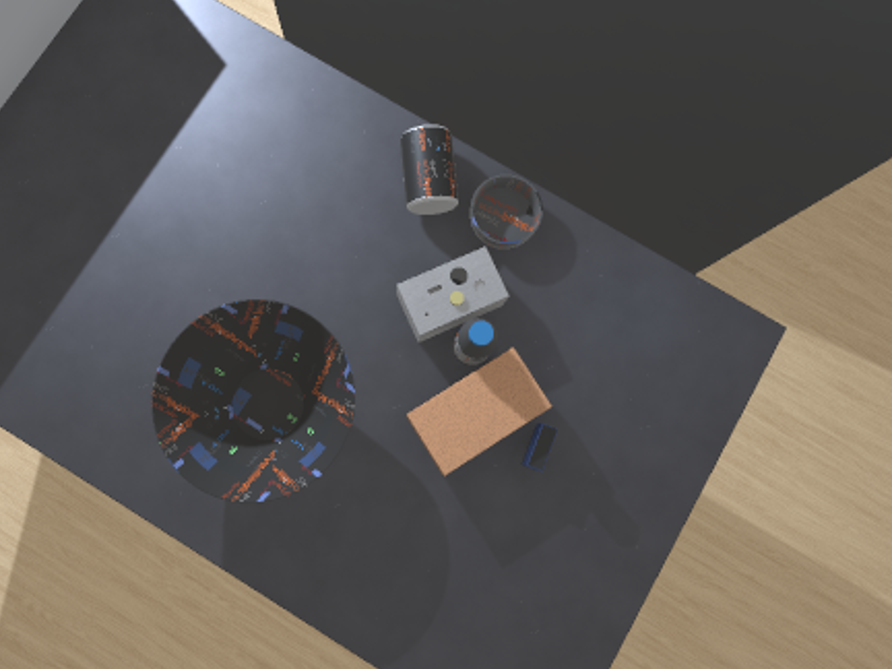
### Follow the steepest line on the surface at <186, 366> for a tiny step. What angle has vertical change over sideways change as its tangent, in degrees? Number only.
56

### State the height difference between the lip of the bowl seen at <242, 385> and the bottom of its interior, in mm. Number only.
109

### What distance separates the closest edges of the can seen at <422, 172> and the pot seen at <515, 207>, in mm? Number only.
17

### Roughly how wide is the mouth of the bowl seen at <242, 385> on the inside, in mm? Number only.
250

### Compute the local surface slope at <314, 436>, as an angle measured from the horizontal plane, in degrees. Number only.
54

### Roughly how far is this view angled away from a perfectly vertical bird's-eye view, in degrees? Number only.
9

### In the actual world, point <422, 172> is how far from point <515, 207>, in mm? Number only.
157

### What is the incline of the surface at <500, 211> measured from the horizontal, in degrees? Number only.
0

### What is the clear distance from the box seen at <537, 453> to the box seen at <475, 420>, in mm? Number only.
12

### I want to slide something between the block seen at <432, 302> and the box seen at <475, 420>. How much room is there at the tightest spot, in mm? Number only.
64

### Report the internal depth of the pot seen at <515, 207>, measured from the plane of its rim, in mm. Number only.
38

